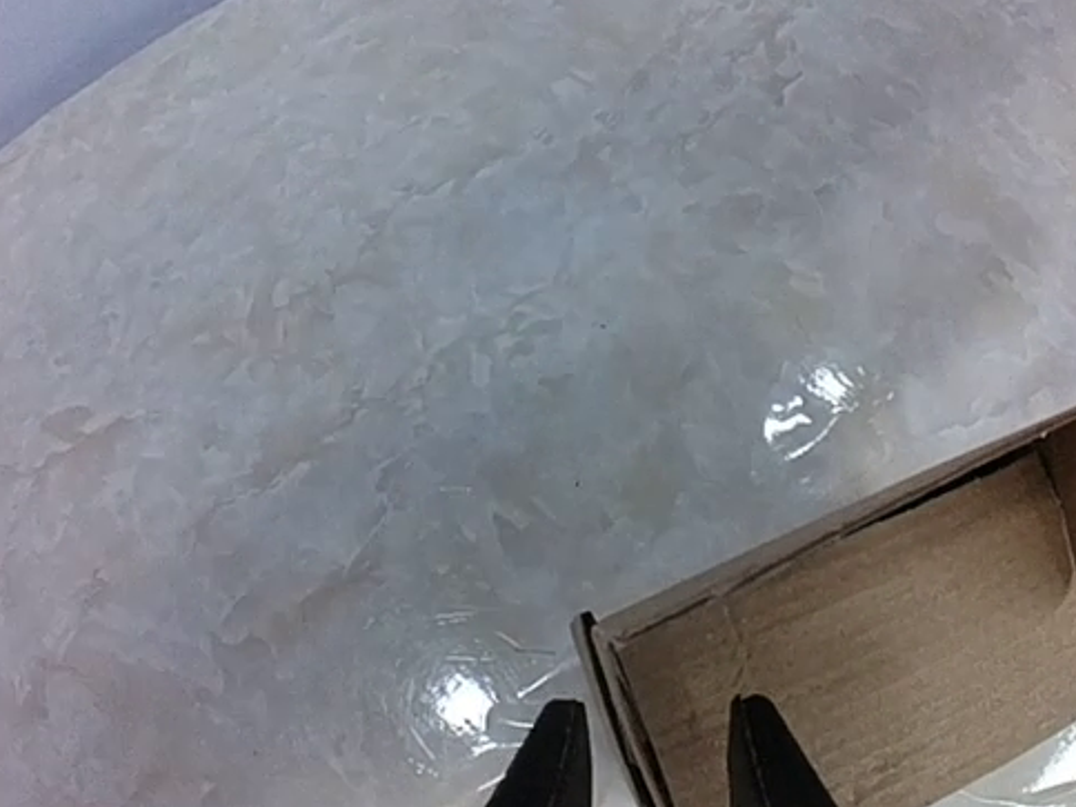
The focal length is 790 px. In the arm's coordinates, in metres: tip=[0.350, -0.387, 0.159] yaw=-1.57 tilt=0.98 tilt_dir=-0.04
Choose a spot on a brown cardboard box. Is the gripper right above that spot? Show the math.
Brown cardboard box: pixel (928, 628)
Spot straight below the gripper: (643, 734)
Gap right in the image ≈ 0.056 m
Gap up in the image ≈ 0.017 m
Image right, in the arm's axes = (cos(yaw), sin(yaw)) = (cos(-1.57), sin(-1.57)) = (0.001, -1.000)
Image up, in the arm's axes = (-sin(yaw), cos(yaw)) = (1.000, 0.001)
Move = gap right × image right + gap up × image up = 0.056 × (0.001, -1.000) + 0.017 × (1.000, 0.001) = (0.017, -0.056) m
New position = tip + move = (0.350, -0.387) + (0.017, -0.056) = (0.367, -0.443) m
Length of the move = √(0.017² + (-0.056)²) = 0.059 m
Lined up (within 0.02 m)? 0.059 ≥ 0.02, so no
